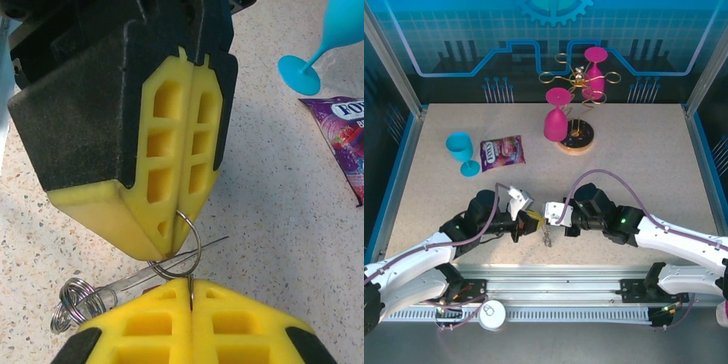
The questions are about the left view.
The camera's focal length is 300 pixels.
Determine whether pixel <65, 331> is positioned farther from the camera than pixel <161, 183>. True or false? True
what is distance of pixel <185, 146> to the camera 9 cm
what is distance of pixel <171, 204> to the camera 9 cm
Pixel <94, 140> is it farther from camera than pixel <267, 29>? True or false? False
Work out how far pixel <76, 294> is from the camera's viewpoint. 21 cm
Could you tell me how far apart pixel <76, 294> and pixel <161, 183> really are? 16 cm
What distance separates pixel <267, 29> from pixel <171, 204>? 47 cm
